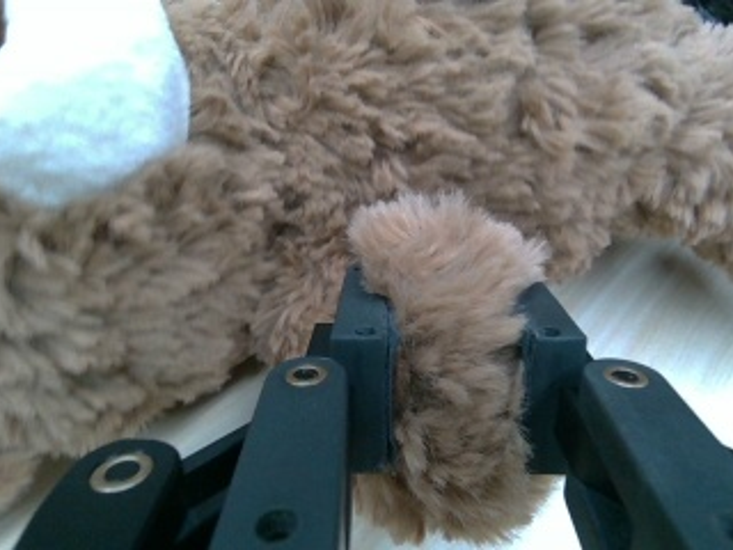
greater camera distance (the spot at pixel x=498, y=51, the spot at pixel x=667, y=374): spot at pixel x=667, y=374
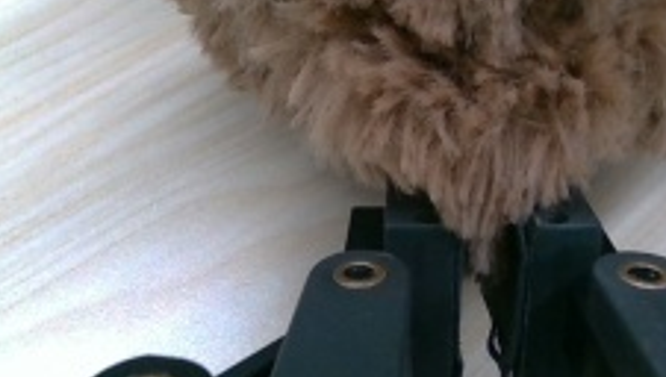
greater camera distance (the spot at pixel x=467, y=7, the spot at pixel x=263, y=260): spot at pixel x=263, y=260
